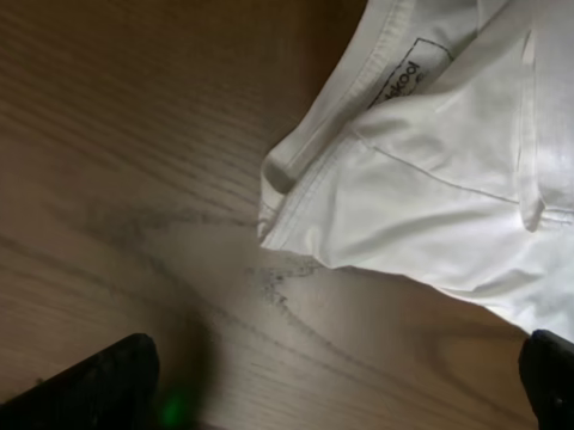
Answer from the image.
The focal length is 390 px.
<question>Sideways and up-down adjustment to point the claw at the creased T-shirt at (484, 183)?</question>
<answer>74mm to the right, 0mm up</answer>
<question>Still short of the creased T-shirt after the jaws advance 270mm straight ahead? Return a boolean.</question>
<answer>false</answer>
